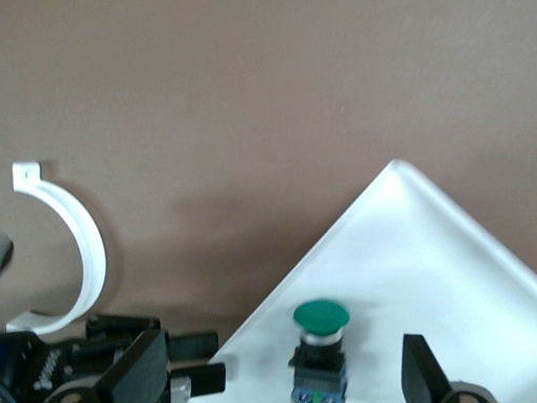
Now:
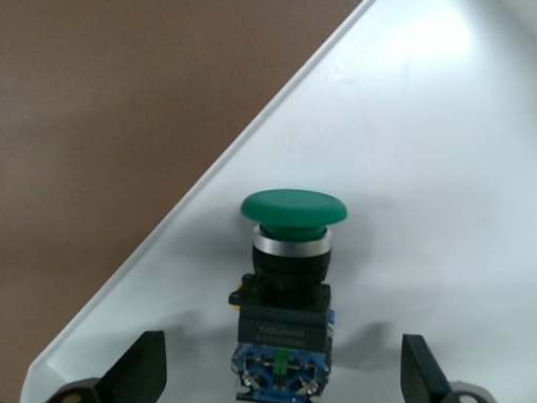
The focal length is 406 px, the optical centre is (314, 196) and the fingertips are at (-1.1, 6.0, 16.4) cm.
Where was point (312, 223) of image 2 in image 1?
[331, 326]
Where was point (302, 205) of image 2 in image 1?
[326, 316]
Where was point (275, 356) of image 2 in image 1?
[313, 395]
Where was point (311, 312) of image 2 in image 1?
[332, 372]
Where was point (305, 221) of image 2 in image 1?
[327, 325]
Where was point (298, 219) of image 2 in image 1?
[323, 324]
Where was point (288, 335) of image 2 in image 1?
[320, 384]
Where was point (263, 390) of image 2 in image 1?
out of view
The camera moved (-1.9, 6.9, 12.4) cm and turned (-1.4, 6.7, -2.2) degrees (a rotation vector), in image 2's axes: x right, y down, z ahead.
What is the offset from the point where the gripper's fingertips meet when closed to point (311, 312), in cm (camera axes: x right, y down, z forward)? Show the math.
Match in image 1: (332, 372)
Lens distortion: small
With the camera's turn undone = (332, 372) rotated by (1.4, -6.7, 2.2) degrees = (278, 360)
Parallax in y = 360 - 312 = 48 px
Pixels from centre = 360 - 196 = 164 px
Depth = (focal length · move down - pixels from centre · move ahead) / parallax = (406 · 6.9 - 164 · 12.4) / 48 = (2801.4 - 2033.6) / 48 = 767.8 / 48 = 16.0 cm
Right of the camera = (x - centre x) · depth / focal length = (311 - 314) · 16.0 / 406 = -0.1 cm
Down from the camera = (y - centre y) · depth / focal length = (312 - 196) · 16.0 / 406 = 4.6 cm
From the fingertips = (right, down, depth) - fingertips = (-0.1, 4.6, 16.0) - (-1.1, 6.0, 16.4) = (1.0, -1.4, -0.4) cm
Is that point where the fingertips would close? maybe
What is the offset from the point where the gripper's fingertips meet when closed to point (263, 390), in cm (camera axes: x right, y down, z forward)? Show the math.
Match in image 1: out of view, so can't triangulate
Depth ≈ 16.5 cm
Right of the camera = (x - centre x) · depth / focal length = (263 - 314) · 16.5 / 406 = -2.1 cm
Down from the camera = (y - centre y) · depth / focal length = (390 - 196) · 16.5 / 406 = 7.9 cm
From the fingertips = (right, down, depth) - fingertips = (-2.1, 7.9, 16.5) - (-1.1, 6.0, 16.4) = (-1.0, 1.9, 0.1) cm
Is that point where the fingertips would close? no
